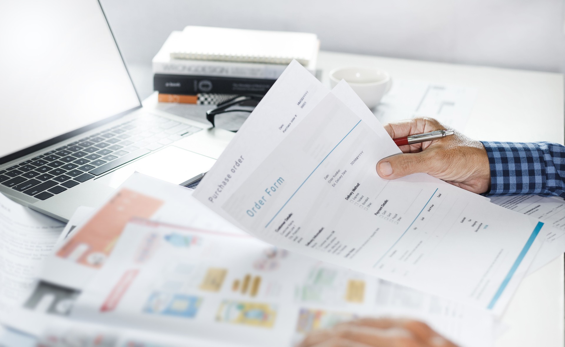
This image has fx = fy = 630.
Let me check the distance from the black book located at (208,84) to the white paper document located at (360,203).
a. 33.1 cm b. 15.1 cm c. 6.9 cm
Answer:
a
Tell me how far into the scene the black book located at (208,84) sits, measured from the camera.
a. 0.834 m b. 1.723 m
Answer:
a
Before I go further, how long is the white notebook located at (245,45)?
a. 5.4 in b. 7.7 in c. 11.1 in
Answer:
b
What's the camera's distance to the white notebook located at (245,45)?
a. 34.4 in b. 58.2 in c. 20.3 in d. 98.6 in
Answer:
a
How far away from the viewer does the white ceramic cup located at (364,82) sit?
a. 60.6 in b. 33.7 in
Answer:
b
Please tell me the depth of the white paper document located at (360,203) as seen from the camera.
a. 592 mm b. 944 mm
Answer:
a
